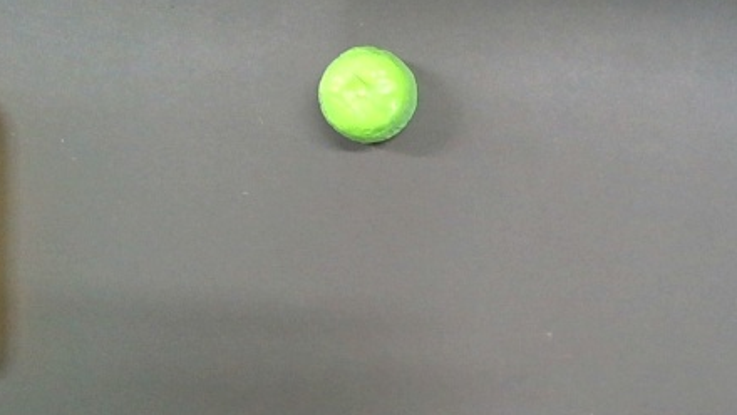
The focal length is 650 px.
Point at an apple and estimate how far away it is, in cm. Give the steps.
Location: (367, 96)
Opposite edges: (333, 60), (403, 130)
Size in pixels = √((403 − 333)² + (130 − 60)²) = 99 px
True size ≈ 7.3 cm
Distance from the camera = focal length × true size ÷ size in pixels = 650 × 7.3 ÷ 99 = 47.9 cm
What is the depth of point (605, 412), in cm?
58.6
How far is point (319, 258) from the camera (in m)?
0.566
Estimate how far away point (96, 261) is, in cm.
57.1
